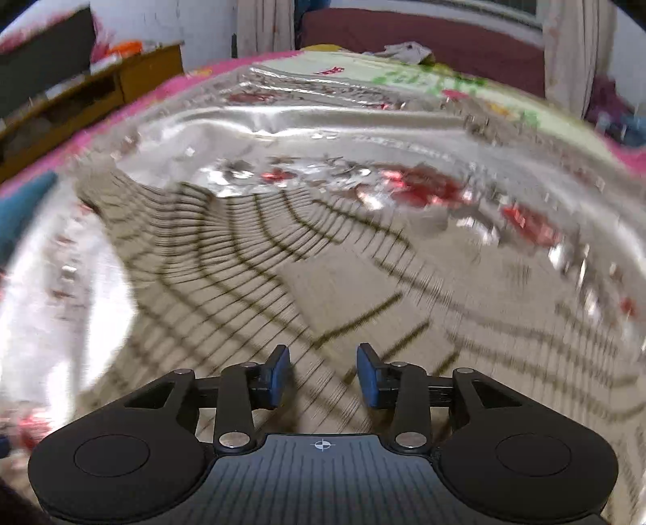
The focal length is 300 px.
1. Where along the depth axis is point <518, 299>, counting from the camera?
19.4 cm
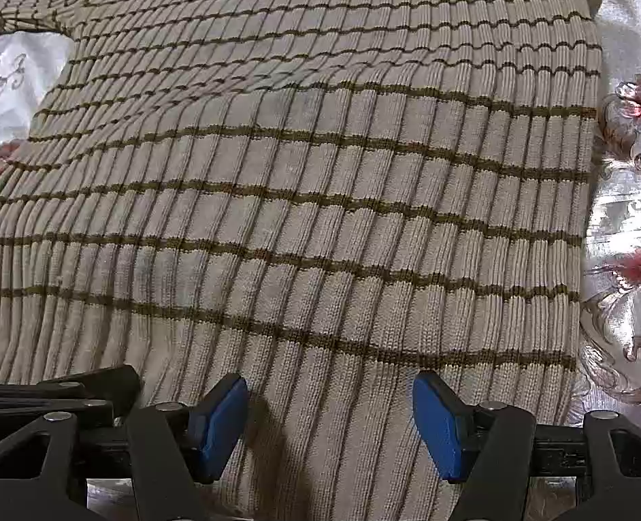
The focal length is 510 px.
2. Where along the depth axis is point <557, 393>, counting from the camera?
14.5 cm
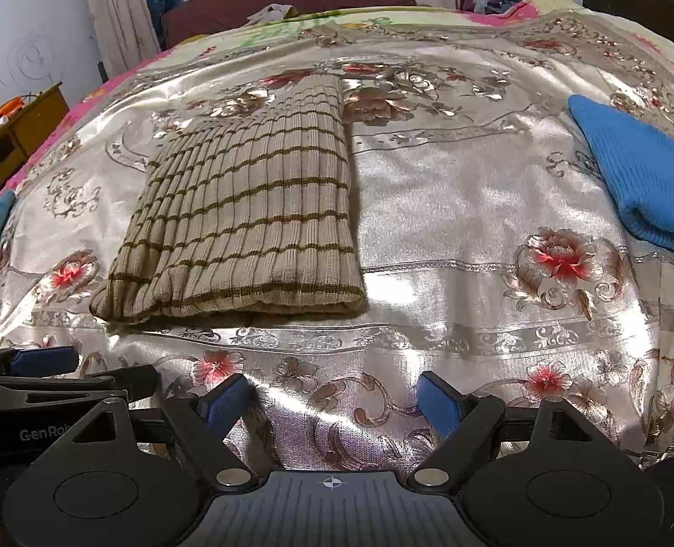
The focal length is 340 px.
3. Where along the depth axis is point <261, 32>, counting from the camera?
91.9 cm
